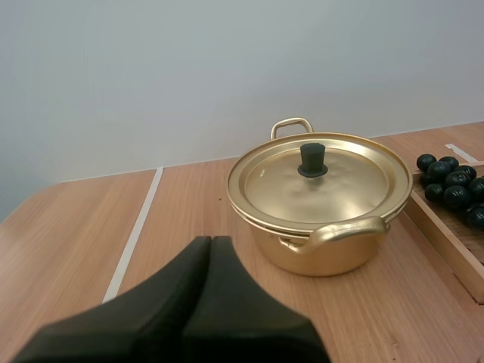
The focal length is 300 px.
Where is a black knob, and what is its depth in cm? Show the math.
Location: (313, 159)
Edges: (313, 143), (313, 177)
Size in pixels = 177 - 143 = 34 px
Real size ≈ 3.1 cm
Distance = focal length * real size / size in pixels = 300 * 3.1 / 34 = 27.4 cm
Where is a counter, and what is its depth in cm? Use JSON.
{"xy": [75, 227], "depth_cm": 39.1}
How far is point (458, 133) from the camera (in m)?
0.463
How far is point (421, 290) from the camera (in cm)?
24.4
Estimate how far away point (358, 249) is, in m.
0.238
